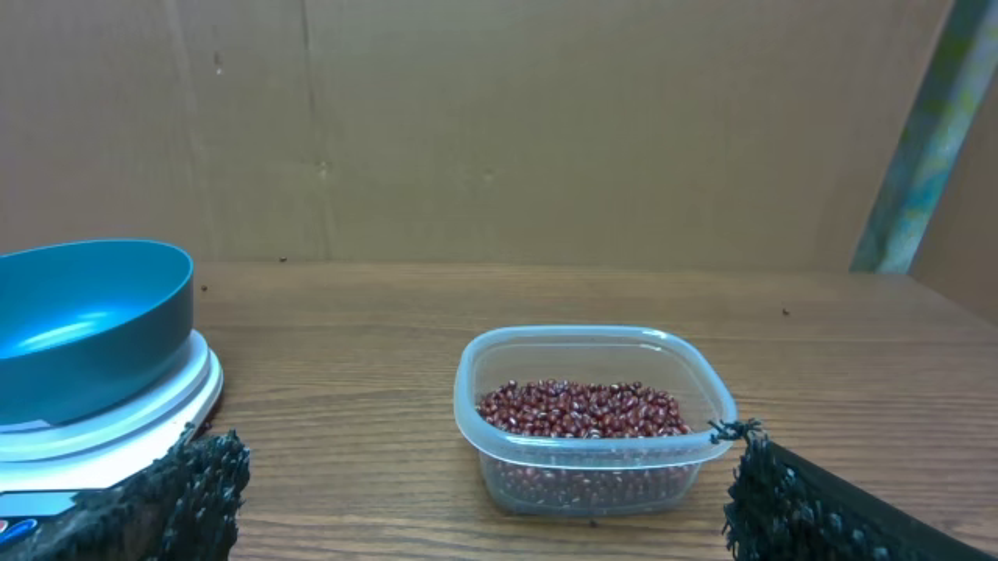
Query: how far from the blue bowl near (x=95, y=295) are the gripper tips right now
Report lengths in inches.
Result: 17.1 inches
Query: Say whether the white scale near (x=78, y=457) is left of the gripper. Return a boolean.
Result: true
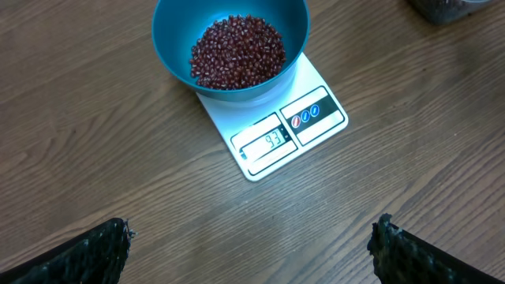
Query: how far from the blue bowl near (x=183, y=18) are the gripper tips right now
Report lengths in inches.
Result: 11.7 inches
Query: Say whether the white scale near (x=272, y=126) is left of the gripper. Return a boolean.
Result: false
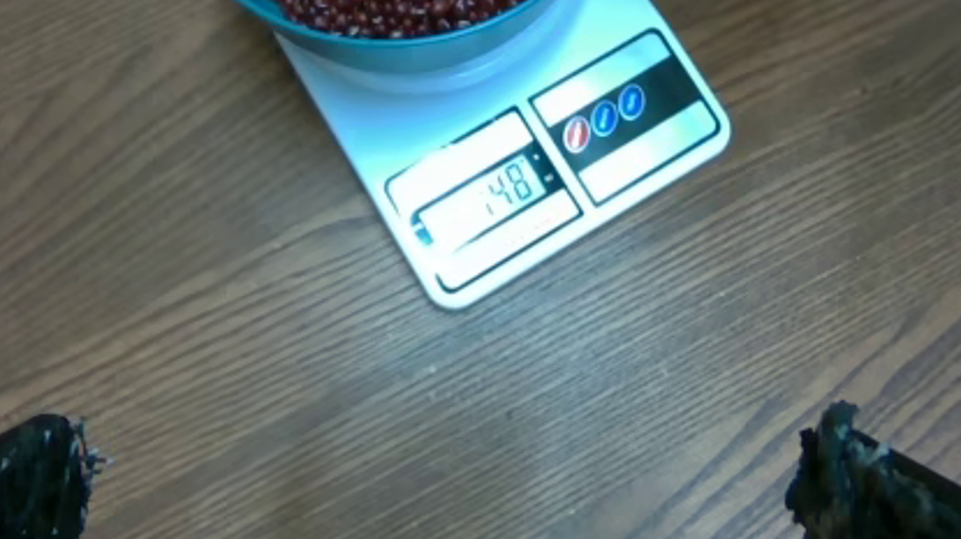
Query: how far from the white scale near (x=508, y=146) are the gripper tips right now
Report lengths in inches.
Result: 9.3 inches
